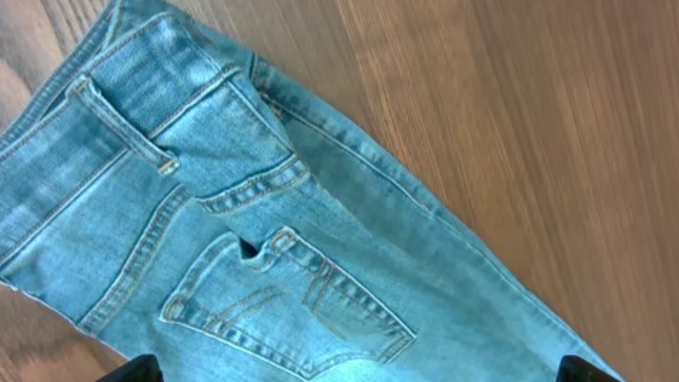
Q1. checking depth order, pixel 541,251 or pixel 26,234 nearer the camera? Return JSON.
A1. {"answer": "pixel 26,234"}

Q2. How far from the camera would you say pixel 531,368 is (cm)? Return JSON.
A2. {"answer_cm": 40.6}

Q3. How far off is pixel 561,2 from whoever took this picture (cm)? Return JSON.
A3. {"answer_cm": 40.1}

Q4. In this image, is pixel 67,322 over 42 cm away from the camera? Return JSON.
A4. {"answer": false}

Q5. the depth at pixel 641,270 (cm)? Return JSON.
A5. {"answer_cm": 47.2}

